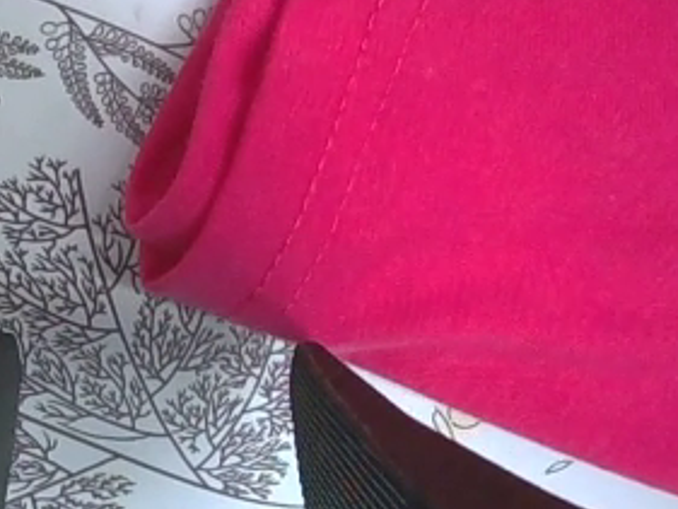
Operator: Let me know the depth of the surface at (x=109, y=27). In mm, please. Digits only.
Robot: 138
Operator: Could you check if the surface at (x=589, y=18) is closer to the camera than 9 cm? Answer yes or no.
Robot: no
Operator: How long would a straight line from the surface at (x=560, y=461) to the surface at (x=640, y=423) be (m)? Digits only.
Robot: 0.017
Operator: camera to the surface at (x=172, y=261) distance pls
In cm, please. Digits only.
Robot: 13.9
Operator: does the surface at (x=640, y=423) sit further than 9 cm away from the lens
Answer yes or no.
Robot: yes
